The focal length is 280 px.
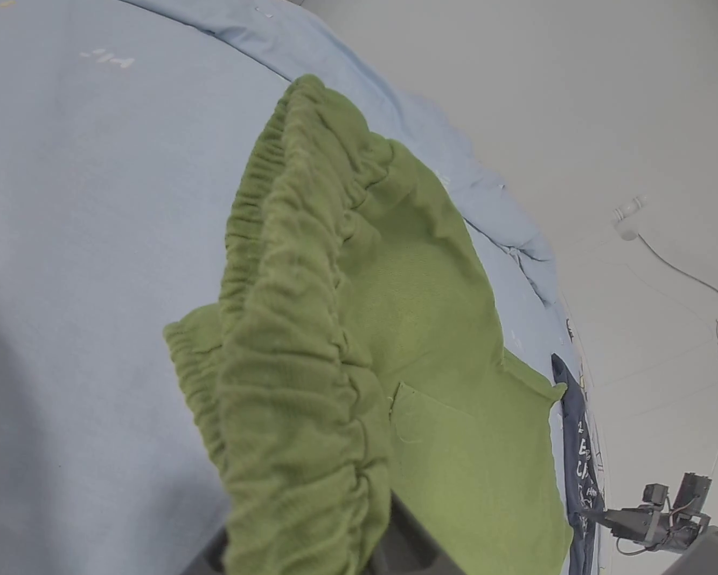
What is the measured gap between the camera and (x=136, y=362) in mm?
86

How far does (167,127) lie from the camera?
0.505 feet

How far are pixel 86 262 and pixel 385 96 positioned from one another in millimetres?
490

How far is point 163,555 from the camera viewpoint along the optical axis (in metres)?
0.056

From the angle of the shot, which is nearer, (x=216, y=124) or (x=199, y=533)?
(x=199, y=533)

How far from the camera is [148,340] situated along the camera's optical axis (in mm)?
93

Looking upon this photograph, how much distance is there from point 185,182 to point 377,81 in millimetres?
416

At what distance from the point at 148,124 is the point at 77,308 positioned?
14.2 centimetres

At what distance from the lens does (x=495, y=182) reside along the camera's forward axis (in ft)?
2.039

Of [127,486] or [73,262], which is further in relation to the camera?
[73,262]

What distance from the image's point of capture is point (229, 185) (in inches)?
6.55

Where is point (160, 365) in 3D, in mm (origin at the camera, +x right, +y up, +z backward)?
(-80, -30, -92)

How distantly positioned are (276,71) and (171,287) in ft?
1.196

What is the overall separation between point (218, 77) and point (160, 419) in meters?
0.313

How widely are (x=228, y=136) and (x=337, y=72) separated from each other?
0.297 metres

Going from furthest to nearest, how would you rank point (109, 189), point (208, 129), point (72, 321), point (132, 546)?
point (208, 129) > point (109, 189) > point (72, 321) > point (132, 546)

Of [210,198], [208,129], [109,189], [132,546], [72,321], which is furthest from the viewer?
[208,129]

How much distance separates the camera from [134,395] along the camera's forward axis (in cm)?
8.0

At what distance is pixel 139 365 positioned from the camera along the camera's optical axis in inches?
3.39

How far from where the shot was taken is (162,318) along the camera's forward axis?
0.333 feet

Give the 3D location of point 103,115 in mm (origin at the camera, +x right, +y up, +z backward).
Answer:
(-160, 121, -122)

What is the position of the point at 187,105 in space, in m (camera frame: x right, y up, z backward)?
(-0.130, 0.151, -0.179)

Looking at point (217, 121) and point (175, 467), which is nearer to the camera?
point (175, 467)
